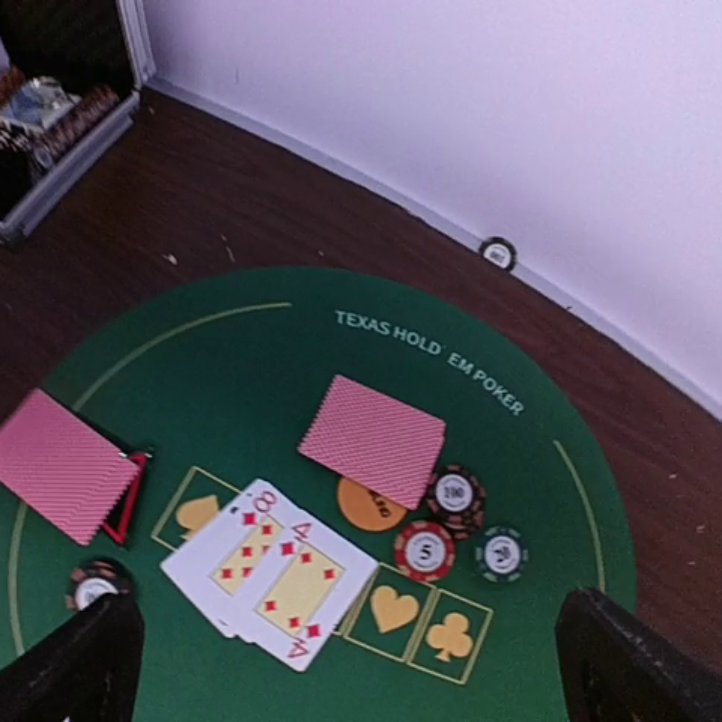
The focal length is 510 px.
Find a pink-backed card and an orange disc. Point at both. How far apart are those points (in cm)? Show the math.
Pink-backed card: at (370, 436), depth ≈ 35.1 cm
Orange disc: at (370, 512), depth ≈ 32.6 cm
Offset in the image plane ≈ 4.7 cm
Depth offset = 35.1 - 32.6 = 2.5 cm
Straight-line distance = √(offset in the image plane² + depth offset²) = √(4.7² + 2.5²) = 5.3 cm
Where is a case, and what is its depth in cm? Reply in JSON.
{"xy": [86, 44], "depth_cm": 40.9}
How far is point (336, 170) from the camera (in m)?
0.487
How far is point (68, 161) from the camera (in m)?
0.385
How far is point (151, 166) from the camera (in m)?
0.441
